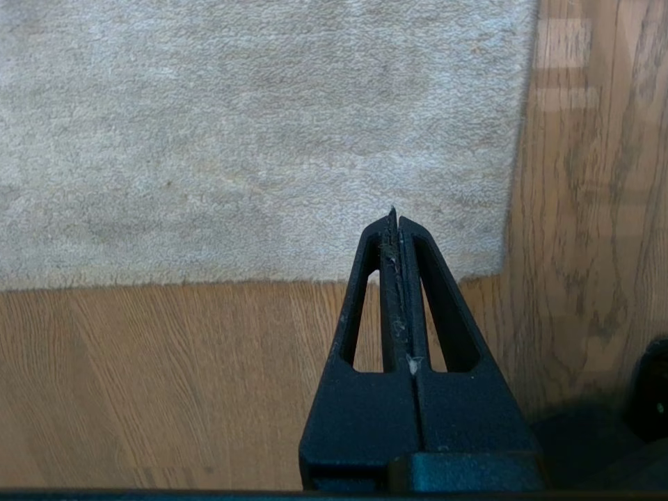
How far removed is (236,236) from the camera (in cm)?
47.5

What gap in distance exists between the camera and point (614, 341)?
503 mm

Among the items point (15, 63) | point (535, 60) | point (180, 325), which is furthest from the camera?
point (180, 325)

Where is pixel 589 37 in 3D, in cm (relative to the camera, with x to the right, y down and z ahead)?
(22.6, -19.0, 38.6)

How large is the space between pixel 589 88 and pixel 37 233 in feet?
1.911

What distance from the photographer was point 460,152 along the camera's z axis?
0.417 metres

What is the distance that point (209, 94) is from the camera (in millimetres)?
424

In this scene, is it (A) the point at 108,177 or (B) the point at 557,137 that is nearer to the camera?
(B) the point at 557,137

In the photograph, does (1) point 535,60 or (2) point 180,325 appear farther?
(2) point 180,325

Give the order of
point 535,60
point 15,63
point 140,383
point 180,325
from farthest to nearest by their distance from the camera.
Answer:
1. point 140,383
2. point 180,325
3. point 15,63
4. point 535,60

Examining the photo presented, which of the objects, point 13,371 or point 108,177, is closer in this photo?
point 108,177

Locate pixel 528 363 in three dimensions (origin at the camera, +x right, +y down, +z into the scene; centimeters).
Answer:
(23.4, 13.7, 52.4)

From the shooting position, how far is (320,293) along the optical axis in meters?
0.505

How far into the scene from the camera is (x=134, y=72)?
1.382 feet

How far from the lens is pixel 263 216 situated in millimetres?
465

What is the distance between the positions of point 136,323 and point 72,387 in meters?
0.155

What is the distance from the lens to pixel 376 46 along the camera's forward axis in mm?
396

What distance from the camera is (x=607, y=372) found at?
0.519 m

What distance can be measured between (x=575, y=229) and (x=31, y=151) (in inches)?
22.10

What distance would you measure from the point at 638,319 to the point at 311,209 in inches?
15.36

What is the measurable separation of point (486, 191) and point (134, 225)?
1.194 ft

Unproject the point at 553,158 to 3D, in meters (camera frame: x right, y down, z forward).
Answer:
(0.216, -0.090, 0.430)

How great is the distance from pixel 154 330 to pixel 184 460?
0.214 meters
